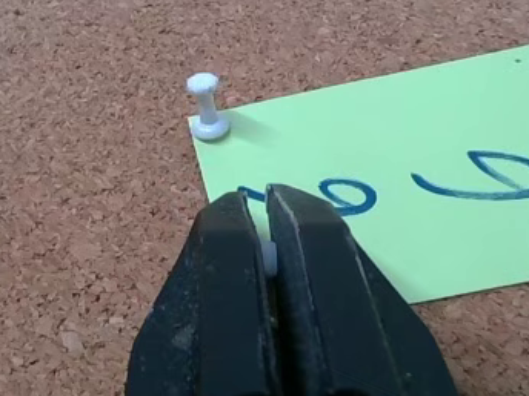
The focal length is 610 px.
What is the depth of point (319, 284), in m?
0.072
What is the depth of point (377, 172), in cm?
11.5
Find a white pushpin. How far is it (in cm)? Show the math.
Location: (209, 126)
Endpoints: (204, 72), (211, 139)
Size in the image = √((211 - 204)² + (139 - 72)²) = 67 px
Physical size ≈ 1.4 cm
Distance from the camera = focal length × physical size / size in the image = 610 × 1.4 / 67 = 12.7 cm
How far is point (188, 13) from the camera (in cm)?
15.7
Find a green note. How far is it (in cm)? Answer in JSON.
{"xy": [482, 180], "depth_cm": 11.1}
